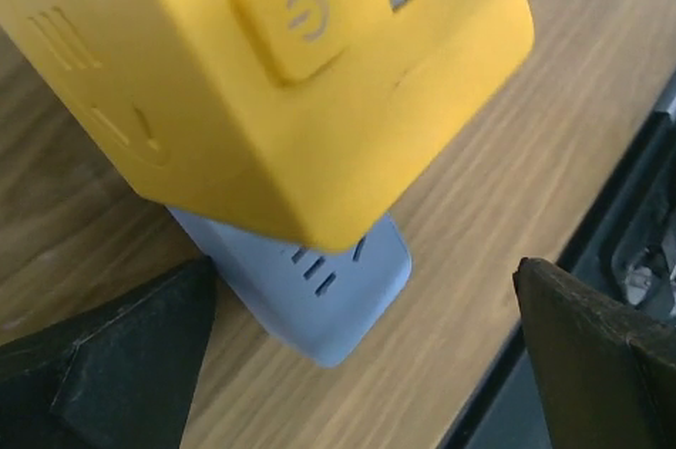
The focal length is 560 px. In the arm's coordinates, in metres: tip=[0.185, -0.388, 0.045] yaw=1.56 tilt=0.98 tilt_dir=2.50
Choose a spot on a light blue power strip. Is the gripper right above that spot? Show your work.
Light blue power strip: pixel (319, 301)
Where the gripper would land: (356, 264)
Error right in the image ≈ -0.012 m
Error up in the image ≈ -0.008 m
Image right, in the arm's axes = (cos(yaw), sin(yaw)) = (cos(1.56), sin(1.56)) = (0.011, 1.000)
Image up, in the arm's axes = (-sin(yaw), cos(yaw)) = (-1.000, 0.011)
Move = error right × image right + error up × image up = -0.012 × (0.011, 1.000) + (-0.008) × (-1.000, 0.011) = (0.008, -0.012) m
New position = tip + move = (0.185, -0.388) + (0.008, -0.012) = (0.193, -0.400) m
Distance to move = √(0.008² + (-0.012)²) = 0.014 m
Lined up (within 0.02 m)? 0.014 < 0.02, so yes
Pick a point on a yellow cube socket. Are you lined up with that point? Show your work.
Yellow cube socket: pixel (272, 34)
Where the gripper would land: (356, 264)
Error right in the image ≈ -0.060 m
Error up in the image ≈ 0.048 m
Image right, in the arm's axes = (cos(yaw), sin(yaw)) = (cos(1.56), sin(1.56)) = (0.011, 1.000)
Image up, in the arm's axes = (-sin(yaw), cos(yaw)) = (-1.000, 0.011)
Move = error right × image right + error up × image up = -0.060 × (0.011, 1.000) + 0.048 × (-1.000, 0.011) = (-0.049, -0.059) m
New position = tip + move = (0.185, -0.388) + (-0.049, -0.059) = (0.136, -0.447) m
Distance to move = √((-0.049)² + (-0.059)²) = 0.077 m
Lined up (within 0.02 m)? 0.077 ≥ 0.02, so no
